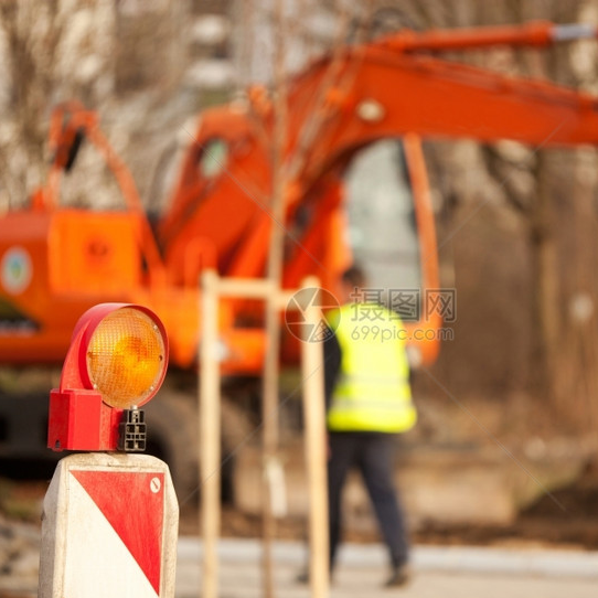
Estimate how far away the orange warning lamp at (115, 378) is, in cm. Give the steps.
Edges: (130, 304), (88, 452)
Actual span ≈ 33.7 cm
Apparent span = √((130 - 88)² + (452 - 304)²) = 154 px
Focal length ≈ 3020 px
Distance = focal length × actual span / apparent span = 3020 × 33.7 / 154 = 660.9 cm
